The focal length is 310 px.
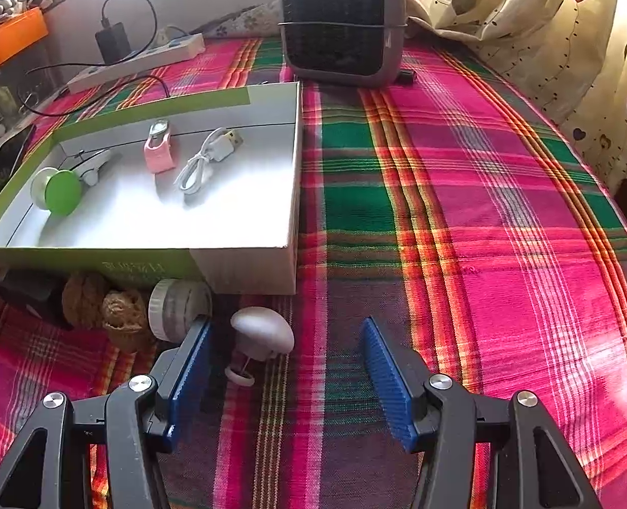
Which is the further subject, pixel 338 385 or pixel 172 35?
pixel 172 35

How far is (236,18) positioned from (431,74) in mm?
338

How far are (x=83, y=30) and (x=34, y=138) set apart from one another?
32.2 centimetres

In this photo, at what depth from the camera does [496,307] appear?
0.131 metres

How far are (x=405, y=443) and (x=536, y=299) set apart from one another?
0.114 m

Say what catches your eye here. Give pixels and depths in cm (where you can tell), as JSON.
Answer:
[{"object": "white cable", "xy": [202, 161]}, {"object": "pink clip", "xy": [160, 146], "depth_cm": 18.2}, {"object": "small grey fan heater", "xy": [342, 20], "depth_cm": 21.3}, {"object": "white round container", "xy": [177, 308], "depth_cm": 11.0}, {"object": "green-and-white spool", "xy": [58, 191], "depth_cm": 16.4}, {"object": "shallow green-and-white box", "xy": [249, 269], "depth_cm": 12.1}]

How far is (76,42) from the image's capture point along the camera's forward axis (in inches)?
15.57

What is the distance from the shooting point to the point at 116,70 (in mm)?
364

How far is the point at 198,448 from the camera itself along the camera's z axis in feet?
0.327

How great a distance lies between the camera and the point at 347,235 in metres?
0.160

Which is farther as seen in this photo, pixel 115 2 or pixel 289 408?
pixel 115 2

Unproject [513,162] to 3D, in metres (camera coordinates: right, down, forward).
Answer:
(0.157, -0.069, 0.198)

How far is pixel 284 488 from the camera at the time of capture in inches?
3.60

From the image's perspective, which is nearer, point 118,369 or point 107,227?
point 118,369

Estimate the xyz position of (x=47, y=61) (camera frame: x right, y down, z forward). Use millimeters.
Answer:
(-570, -421, 391)

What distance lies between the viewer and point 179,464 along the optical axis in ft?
0.310

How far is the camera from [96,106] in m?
0.309

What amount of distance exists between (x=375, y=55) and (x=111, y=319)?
10.65 inches
